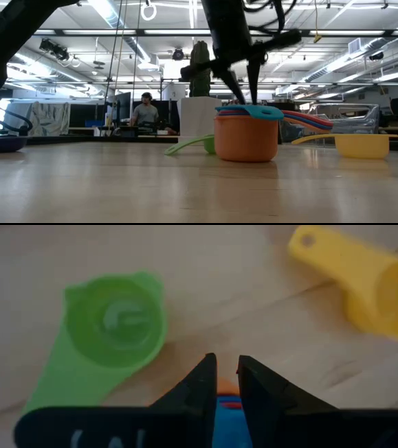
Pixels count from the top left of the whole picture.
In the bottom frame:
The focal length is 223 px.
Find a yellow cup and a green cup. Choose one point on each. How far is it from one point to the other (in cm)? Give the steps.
Yellow cup: at (373, 283), depth ≈ 16.9 cm
Green cup: at (115, 320), depth ≈ 14.4 cm
Difference across the image ≈ 18.9 cm
Depth difference = 16.9 - 14.4 = 2.5 cm
Total distance = sqrt(difference across the image^2 + depth difference^2) = sqrt(18.9^2 + 2.5^2) = 19.1 cm
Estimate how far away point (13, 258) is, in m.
0.146
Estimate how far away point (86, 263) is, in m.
0.155
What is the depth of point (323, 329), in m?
0.200
